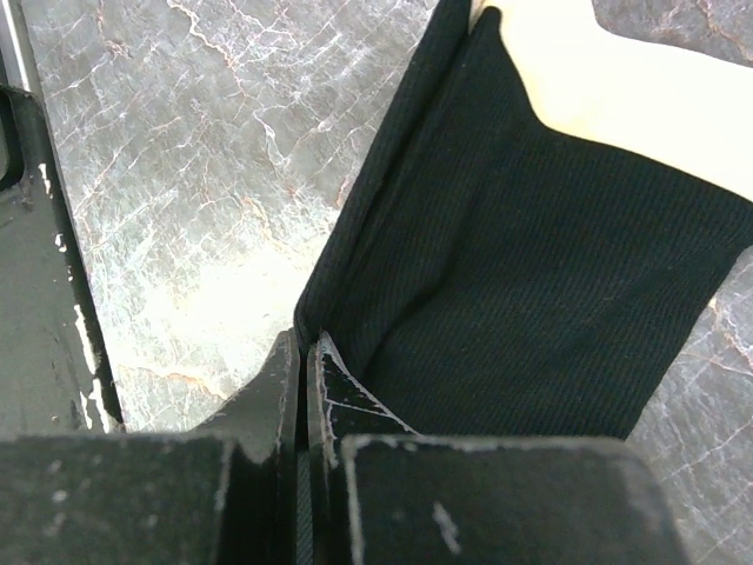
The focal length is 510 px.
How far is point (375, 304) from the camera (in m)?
0.175
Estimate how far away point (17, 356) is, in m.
0.221
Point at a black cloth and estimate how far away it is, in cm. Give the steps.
Location: (530, 256)
Opposite edges: (366, 159), (670, 361)
Size in the image = √((670 - 366)² + (361 - 159)²) = 365 px
True size ≈ 11.4 cm
Depth = focal length × true size / size in the image = 510 × 11.4 / 365 = 15.9 cm
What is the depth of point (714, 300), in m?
0.154
